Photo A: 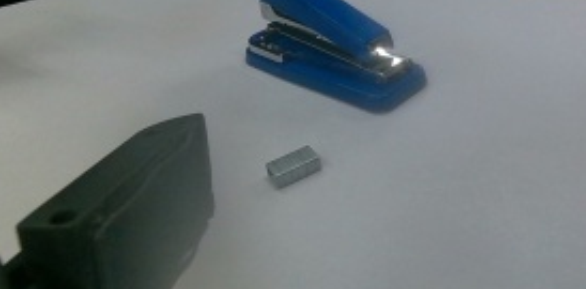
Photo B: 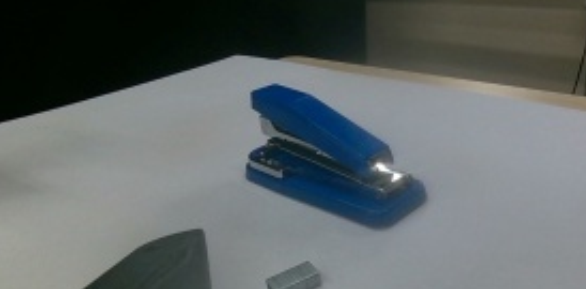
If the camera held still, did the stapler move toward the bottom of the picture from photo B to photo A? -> no
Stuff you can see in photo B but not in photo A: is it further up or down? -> up
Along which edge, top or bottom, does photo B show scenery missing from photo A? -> top
